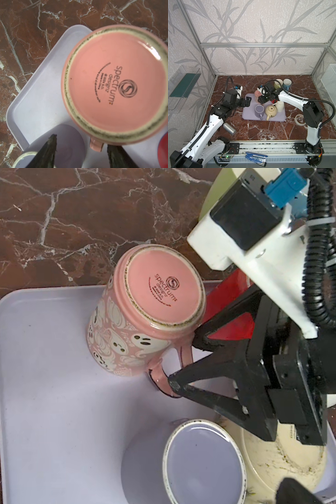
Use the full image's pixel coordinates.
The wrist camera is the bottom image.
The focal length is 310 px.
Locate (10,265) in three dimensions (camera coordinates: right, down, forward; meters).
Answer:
(-0.183, -0.076, 0.333)

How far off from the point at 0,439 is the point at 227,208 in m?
0.25

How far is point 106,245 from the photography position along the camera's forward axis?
0.40 meters

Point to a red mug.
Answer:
[234,327]

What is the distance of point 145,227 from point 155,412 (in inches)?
9.55

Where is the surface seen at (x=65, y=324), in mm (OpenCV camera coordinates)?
(-116, -12, 334)

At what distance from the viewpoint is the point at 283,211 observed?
17.4cm

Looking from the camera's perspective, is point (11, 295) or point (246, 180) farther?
point (11, 295)

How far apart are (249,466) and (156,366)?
0.12 metres

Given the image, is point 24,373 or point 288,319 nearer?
point 288,319

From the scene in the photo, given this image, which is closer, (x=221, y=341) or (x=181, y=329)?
(x=181, y=329)

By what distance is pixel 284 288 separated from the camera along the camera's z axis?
0.609ft

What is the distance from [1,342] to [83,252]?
0.15 m

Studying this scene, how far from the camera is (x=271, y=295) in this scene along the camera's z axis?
0.614ft

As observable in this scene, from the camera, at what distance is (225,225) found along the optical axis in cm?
17.8

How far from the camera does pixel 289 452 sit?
289 mm

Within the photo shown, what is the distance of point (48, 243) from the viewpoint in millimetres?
364

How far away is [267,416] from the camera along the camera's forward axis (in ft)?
0.68
